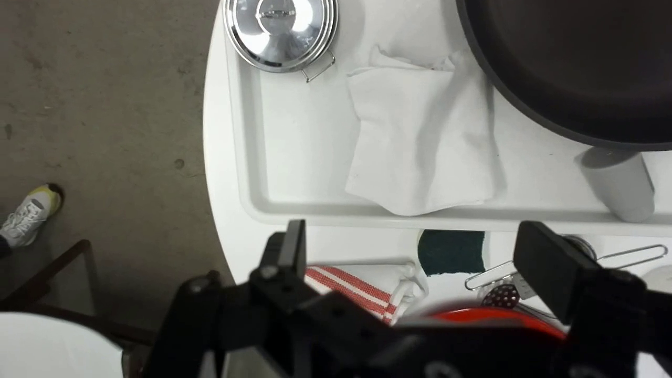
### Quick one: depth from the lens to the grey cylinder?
33.4 cm

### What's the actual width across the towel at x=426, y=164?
12.6 cm

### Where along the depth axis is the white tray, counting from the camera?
41.3 cm

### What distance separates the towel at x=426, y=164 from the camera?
37.1 cm

